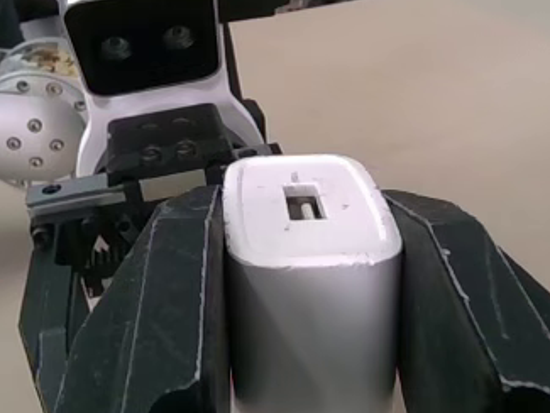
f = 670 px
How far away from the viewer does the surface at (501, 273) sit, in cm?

7.2

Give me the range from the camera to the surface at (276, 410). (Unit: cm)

8.9

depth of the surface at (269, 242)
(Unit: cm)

8.2

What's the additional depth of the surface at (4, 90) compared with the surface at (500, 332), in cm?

21.1

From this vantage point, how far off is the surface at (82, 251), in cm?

19.5

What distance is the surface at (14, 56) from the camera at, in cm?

29.0

